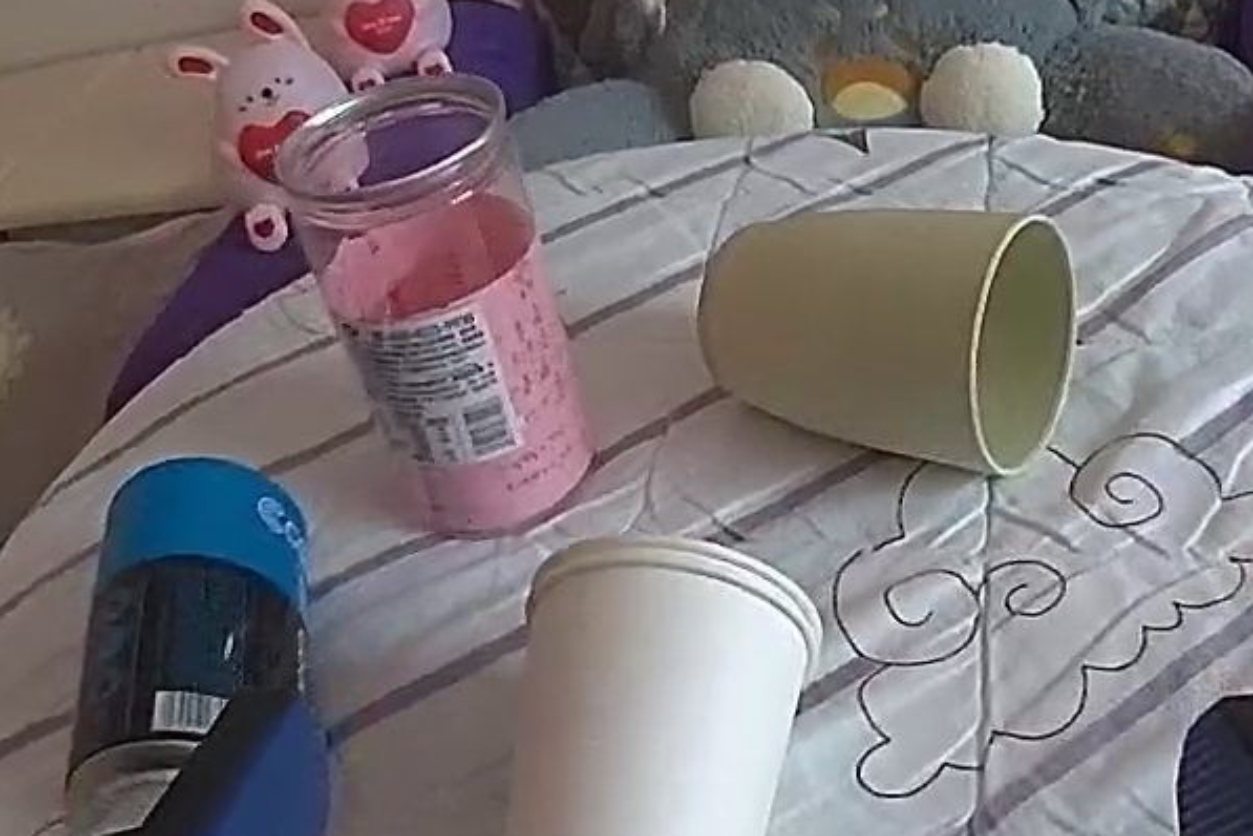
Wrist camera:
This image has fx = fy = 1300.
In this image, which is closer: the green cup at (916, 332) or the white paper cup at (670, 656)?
white paper cup

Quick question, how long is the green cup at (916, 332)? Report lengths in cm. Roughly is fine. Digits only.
12

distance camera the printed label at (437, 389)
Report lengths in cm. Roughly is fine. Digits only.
37

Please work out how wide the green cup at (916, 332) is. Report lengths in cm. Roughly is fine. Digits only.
7

